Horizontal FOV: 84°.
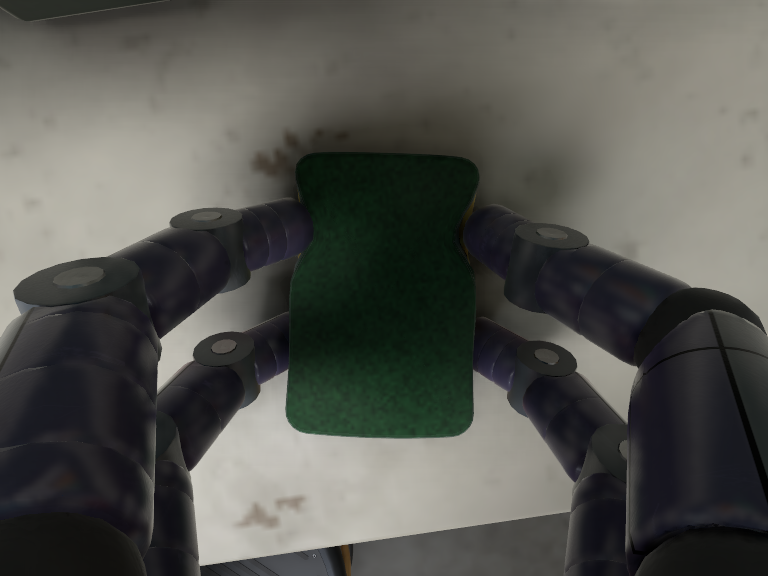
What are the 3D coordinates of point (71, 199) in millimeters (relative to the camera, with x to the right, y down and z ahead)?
(-123, -35, 168)

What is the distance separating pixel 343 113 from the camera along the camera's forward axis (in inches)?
6.52

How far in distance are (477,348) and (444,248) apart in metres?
0.039

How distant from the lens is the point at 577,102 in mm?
166

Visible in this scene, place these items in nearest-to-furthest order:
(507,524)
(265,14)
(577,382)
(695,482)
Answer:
(695,482)
(577,382)
(265,14)
(507,524)

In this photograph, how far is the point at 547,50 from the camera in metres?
0.164

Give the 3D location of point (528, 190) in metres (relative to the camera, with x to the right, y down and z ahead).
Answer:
(0.058, -0.039, 0.169)

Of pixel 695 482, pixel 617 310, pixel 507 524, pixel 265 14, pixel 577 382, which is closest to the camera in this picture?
pixel 695 482

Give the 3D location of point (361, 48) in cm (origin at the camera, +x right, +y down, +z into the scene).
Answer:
(-0.9, -9.2, 16.3)

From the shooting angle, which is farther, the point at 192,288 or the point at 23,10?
the point at 23,10

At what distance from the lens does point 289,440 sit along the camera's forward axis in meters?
0.179

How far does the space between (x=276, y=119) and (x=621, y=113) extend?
0.443 ft

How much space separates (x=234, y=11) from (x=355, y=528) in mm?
214

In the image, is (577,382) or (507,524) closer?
(577,382)

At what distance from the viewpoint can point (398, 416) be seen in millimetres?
144

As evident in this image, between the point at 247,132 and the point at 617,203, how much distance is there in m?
0.149

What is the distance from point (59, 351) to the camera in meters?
0.061

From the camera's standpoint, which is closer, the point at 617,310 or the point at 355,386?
the point at 617,310

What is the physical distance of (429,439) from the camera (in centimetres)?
17.9

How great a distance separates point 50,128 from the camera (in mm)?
165

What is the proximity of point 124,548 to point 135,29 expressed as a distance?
0.185 meters

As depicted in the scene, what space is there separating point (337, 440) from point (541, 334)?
0.096 m

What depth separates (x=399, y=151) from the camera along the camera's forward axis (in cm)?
16.7
